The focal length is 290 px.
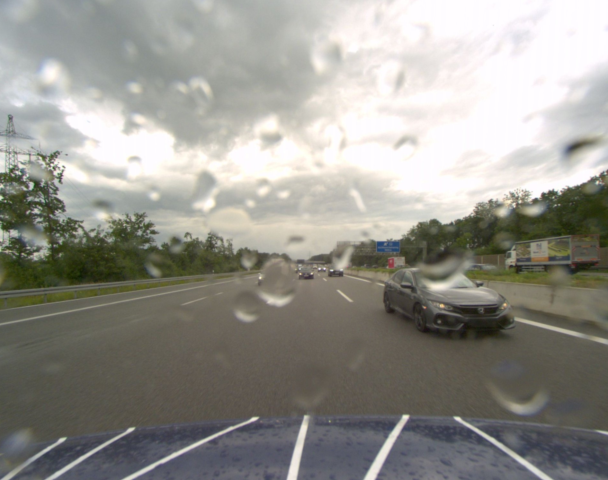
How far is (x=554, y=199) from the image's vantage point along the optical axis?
198 ft

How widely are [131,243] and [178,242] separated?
46.8 feet

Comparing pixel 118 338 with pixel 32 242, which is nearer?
pixel 118 338

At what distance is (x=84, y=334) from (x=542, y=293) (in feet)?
42.2

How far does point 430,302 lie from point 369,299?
3572 millimetres

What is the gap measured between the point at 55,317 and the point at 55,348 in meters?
5.60

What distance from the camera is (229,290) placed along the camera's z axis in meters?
20.9

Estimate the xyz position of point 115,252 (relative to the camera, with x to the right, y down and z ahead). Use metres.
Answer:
(-18.69, 1.43, 29.17)

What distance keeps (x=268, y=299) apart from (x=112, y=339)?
7983mm

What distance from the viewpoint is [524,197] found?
182ft

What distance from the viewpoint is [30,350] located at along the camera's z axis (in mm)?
6234

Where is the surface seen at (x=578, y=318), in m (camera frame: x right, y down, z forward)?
(6.74, 1.94, 6.96)

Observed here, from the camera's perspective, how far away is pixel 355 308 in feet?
35.7

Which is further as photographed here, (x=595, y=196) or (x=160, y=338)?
(x=595, y=196)

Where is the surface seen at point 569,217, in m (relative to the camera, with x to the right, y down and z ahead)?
(48.34, -3.83, 53.44)

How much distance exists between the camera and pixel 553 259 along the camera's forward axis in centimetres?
2945

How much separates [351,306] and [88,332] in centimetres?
866

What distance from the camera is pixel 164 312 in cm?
1127

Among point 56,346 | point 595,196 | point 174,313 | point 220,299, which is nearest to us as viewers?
point 56,346

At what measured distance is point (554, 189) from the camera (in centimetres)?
6077

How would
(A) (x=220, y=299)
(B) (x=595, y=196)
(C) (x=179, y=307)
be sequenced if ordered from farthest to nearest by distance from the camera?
(B) (x=595, y=196) > (A) (x=220, y=299) > (C) (x=179, y=307)

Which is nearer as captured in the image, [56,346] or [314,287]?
[56,346]

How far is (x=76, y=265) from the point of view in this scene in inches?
1009
